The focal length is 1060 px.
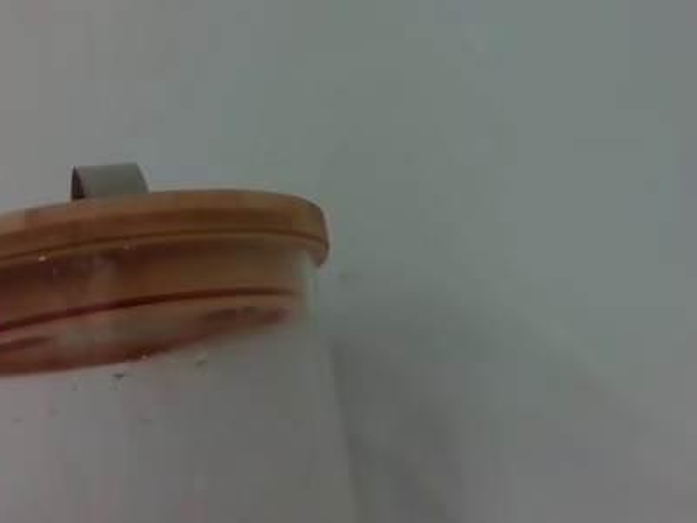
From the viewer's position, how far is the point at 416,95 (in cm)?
47.2

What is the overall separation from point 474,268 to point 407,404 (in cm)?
6.4

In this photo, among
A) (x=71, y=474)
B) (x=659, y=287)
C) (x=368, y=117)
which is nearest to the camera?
(x=71, y=474)

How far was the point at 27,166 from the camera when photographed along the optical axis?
55.9cm

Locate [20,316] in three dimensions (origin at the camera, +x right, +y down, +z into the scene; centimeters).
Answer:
(-9.4, 1.5, 31.5)

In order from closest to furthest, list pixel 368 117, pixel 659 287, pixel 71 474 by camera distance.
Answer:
pixel 71 474 < pixel 659 287 < pixel 368 117

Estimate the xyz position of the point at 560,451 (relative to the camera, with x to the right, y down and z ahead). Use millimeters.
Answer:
(84, 76, 422)

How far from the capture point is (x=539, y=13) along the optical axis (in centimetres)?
45.3

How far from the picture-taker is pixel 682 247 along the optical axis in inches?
16.24

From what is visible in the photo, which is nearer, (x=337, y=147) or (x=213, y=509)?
(x=213, y=509)

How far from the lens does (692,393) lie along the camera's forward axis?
403mm

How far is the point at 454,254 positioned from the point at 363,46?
0.358ft

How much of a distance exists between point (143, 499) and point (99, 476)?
0.57 inches

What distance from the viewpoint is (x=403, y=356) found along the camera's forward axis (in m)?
0.46

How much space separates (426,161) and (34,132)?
0.717 ft

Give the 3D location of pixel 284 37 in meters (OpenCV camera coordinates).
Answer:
(-0.030, -0.106, 0.506)

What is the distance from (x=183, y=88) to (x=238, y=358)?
22.4 cm

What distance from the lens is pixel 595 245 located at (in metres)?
0.43

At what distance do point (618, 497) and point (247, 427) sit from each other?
0.16 meters

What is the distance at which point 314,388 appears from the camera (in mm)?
365

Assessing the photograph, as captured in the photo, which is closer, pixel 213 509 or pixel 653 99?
pixel 213 509

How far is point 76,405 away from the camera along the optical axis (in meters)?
0.32

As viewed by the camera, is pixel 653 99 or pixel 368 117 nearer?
pixel 653 99
